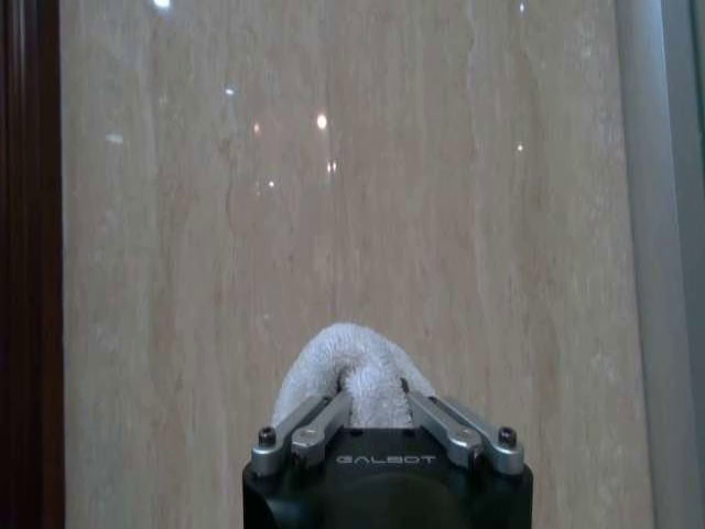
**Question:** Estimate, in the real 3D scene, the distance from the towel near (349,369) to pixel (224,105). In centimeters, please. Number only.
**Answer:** 23.4

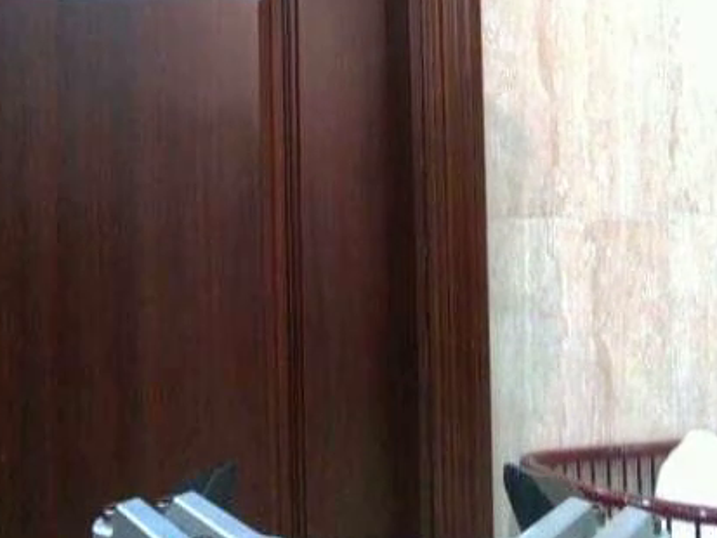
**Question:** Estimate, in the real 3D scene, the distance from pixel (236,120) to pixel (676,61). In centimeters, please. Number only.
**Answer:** 52.2

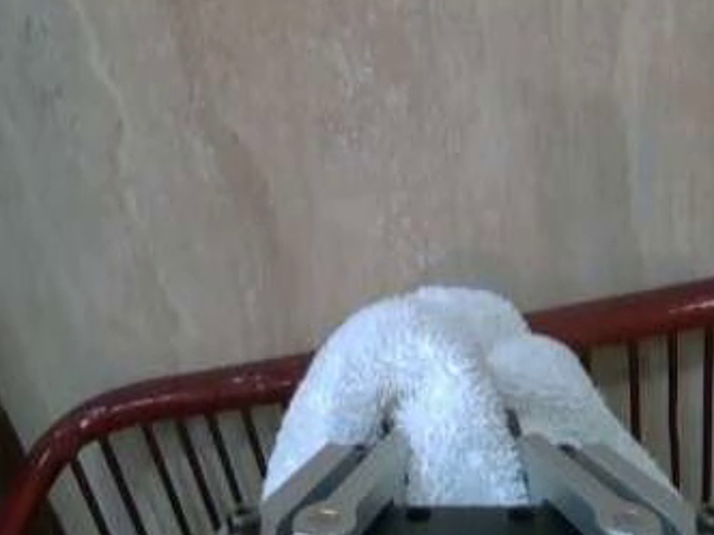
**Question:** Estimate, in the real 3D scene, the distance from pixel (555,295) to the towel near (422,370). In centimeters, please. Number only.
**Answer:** 15.5

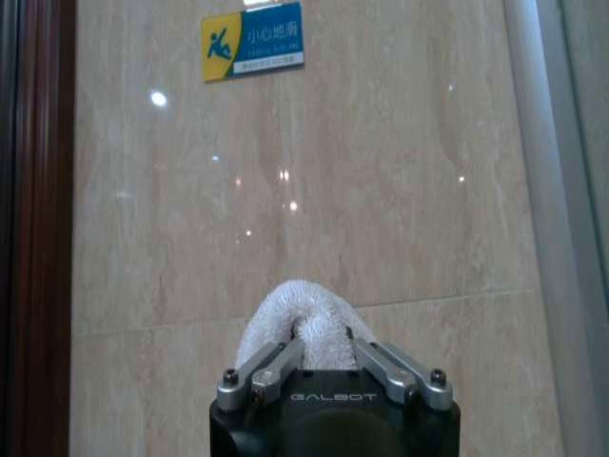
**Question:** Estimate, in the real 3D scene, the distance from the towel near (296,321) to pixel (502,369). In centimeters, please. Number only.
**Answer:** 24.2

